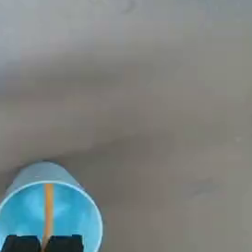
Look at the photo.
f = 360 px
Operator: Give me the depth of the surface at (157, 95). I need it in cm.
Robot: Approximately 32.0 centimeters
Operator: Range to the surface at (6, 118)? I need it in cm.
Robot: Approximately 29.0 centimeters
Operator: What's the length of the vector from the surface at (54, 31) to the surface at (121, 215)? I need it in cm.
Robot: Approximately 17.8 centimeters
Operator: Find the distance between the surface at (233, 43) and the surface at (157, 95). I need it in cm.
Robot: Approximately 7.8 centimeters
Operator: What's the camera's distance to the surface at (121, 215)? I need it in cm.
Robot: Approximately 33.9 centimeters
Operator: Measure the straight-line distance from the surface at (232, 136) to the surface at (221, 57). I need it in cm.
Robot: Approximately 7.3 centimeters
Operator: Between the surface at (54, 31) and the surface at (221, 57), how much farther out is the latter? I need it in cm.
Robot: Approximately 4.3 centimeters
